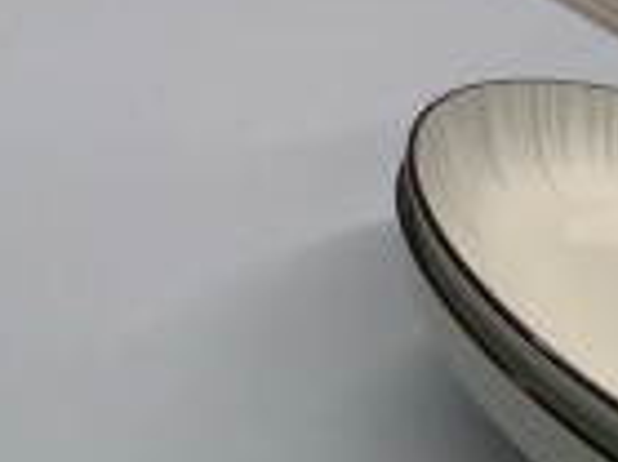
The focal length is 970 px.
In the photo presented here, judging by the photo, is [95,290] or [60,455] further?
[95,290]

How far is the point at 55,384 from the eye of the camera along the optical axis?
0.25 m

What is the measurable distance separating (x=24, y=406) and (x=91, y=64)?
0.17 m

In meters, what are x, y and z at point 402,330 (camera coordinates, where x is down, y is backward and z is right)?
(0.027, -0.277, 0.025)

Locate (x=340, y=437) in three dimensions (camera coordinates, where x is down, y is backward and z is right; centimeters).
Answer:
(5.0, -24.5, 0.7)

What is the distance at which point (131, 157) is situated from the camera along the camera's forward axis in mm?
328

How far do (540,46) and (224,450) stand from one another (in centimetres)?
25.2

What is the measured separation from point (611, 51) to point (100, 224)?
240 mm

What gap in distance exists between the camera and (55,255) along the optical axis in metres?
0.29

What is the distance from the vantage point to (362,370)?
0.26 m

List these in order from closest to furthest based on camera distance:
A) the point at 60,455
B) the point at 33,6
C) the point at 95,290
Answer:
1. the point at 60,455
2. the point at 95,290
3. the point at 33,6

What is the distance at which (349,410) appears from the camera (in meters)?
0.25

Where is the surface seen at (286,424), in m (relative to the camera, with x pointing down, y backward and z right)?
(0.047, -0.247, -0.006)

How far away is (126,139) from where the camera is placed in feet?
1.10

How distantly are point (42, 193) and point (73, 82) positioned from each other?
0.07m

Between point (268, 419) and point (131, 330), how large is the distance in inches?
1.86

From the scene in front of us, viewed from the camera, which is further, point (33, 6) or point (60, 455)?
point (33, 6)

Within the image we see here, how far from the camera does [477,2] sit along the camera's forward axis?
1.464 ft

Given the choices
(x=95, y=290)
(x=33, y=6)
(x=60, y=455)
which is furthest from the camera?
(x=33, y=6)

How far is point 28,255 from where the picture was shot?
28.5 cm

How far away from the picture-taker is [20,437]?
9.24 inches

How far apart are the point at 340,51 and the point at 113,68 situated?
94mm
